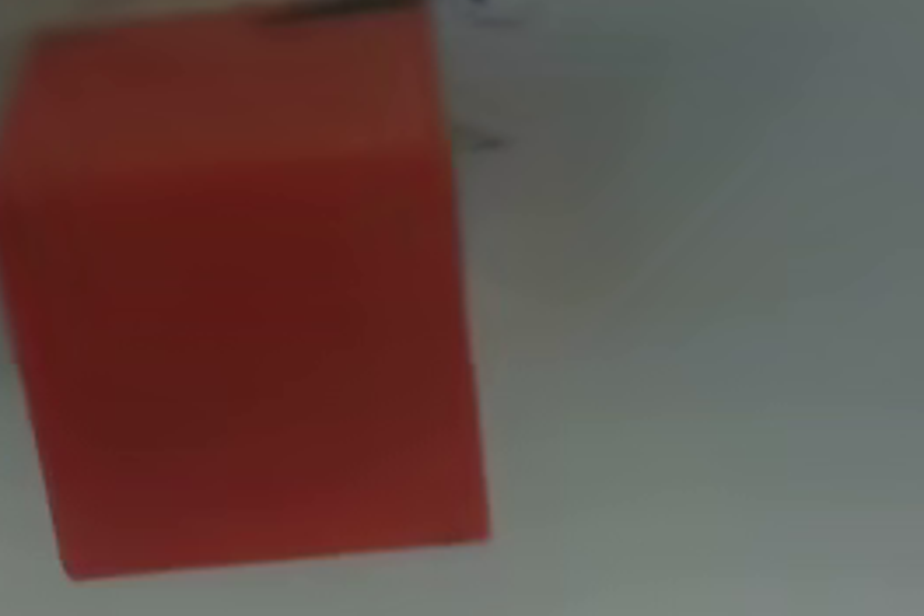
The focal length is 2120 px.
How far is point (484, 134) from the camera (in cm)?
21.9
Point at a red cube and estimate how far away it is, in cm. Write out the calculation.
Pixel: (218, 194)
Edges: (7, 309), (460, 263)
Apparent size = sqrt((460 - 7)^2 + (309 - 263)^2) = 455 px
Actual size ≈ 3.9 cm
Depth = focal length * actual size / apparent size = 2120 * 3.9 / 455 = 18.2 cm
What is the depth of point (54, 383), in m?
0.185
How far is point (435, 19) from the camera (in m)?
0.213
